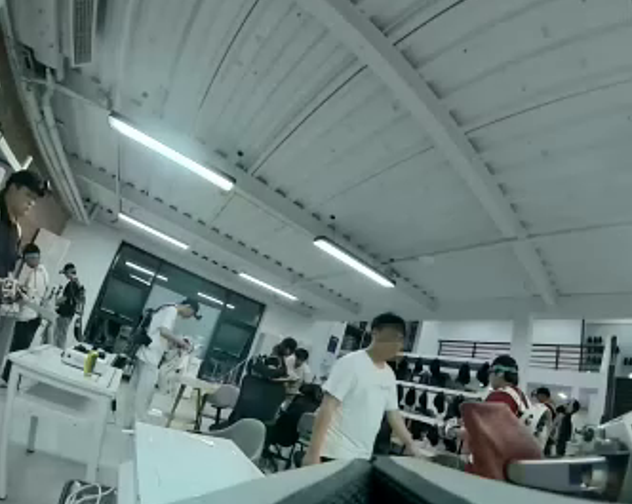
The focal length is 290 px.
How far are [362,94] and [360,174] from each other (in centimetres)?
79.8

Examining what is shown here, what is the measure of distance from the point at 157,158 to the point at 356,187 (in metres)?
2.422

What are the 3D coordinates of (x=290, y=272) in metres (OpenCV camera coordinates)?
(-0.465, 0.366, 5.221)

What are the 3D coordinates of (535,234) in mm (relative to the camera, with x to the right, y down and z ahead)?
(2004, -256, 2224)

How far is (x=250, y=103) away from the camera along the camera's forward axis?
2.299 metres

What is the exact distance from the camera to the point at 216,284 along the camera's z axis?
5330mm

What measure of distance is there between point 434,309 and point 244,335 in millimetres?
3317

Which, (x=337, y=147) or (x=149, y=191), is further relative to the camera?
(x=149, y=191)

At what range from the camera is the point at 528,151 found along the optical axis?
1.688 metres

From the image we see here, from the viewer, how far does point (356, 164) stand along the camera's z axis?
8.293 ft

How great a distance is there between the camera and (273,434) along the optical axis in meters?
2.995

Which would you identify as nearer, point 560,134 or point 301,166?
point 560,134

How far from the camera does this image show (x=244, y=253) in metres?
5.005

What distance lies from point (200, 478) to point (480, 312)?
4.154 metres

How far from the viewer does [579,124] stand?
1332 mm

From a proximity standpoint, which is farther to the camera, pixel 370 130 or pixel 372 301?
pixel 372 301

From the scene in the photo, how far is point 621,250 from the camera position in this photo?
184.8 cm

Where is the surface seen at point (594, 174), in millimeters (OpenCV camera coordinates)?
(1931, -694, 1511)

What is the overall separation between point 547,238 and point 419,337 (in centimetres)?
259.7

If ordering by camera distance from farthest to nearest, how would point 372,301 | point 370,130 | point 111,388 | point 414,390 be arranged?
point 372,301, point 414,390, point 370,130, point 111,388

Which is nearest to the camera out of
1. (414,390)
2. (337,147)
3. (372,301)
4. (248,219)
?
(337,147)

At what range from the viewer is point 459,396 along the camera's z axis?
9.242ft

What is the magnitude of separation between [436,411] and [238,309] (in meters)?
3.686
